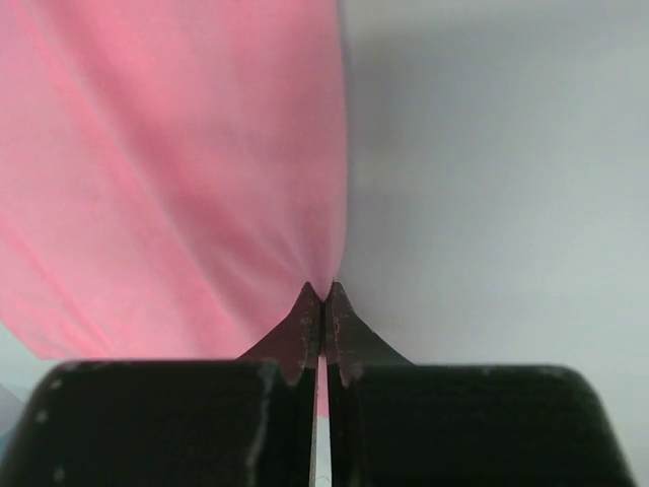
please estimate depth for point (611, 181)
10.8 centimeters.

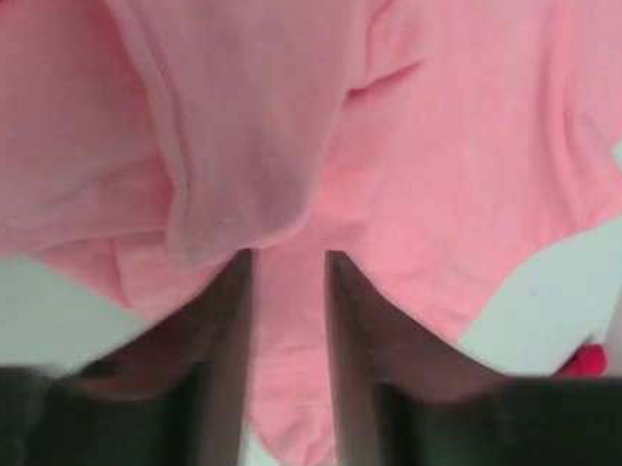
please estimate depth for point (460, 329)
34.7 centimeters.

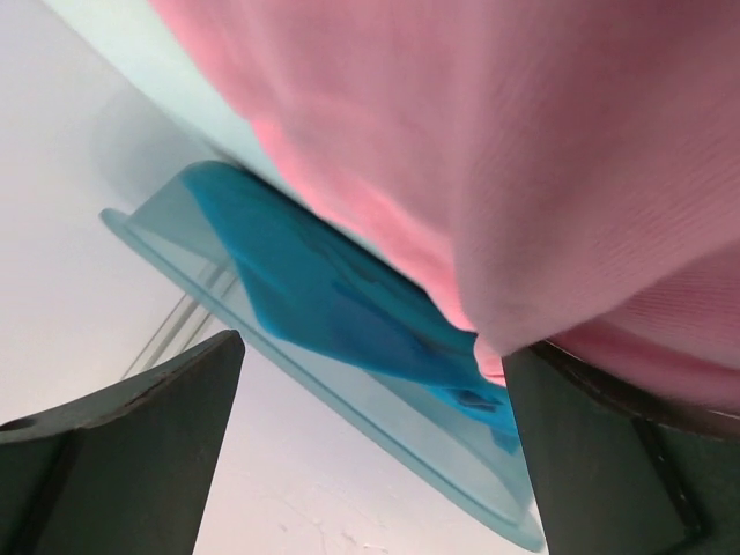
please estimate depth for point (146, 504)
8.7 centimeters.

